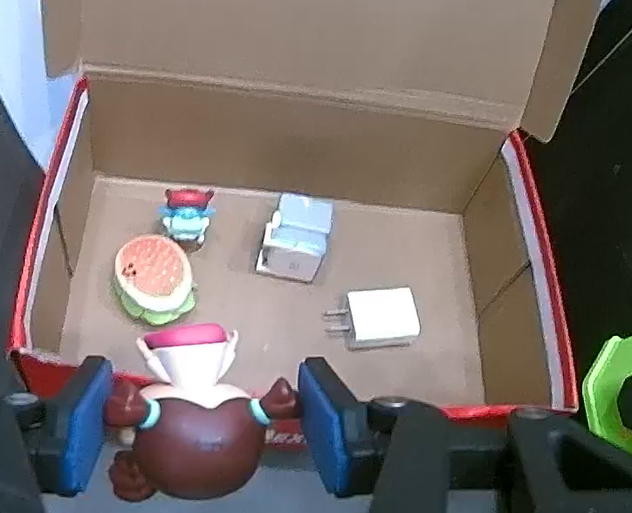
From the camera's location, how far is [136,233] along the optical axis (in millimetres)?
380

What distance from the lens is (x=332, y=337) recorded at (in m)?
0.38

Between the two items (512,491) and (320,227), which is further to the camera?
(320,227)

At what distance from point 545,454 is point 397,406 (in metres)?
0.03

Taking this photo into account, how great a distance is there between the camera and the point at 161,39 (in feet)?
0.99

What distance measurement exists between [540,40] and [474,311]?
0.650ft

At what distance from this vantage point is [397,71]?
328 millimetres

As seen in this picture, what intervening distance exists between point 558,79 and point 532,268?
4.74 inches

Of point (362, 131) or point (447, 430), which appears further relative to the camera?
point (362, 131)

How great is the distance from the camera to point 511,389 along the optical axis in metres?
0.33

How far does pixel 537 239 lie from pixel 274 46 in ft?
0.67

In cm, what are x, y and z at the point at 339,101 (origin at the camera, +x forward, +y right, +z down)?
(34.0, 1.7, -9.9)

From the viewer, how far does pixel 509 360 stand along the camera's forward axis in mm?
340

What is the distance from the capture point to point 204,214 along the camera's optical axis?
0.37m

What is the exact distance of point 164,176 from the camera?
392 mm

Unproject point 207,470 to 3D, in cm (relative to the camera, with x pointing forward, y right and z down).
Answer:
(12.1, -2.4, 5.2)

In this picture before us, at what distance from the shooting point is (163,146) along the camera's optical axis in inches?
14.41

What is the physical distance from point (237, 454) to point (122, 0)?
0.888ft

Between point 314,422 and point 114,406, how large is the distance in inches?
1.83

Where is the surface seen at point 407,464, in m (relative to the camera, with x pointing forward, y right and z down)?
(0.083, 0.016, 0.033)

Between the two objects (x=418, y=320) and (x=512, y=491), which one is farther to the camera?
(x=418, y=320)
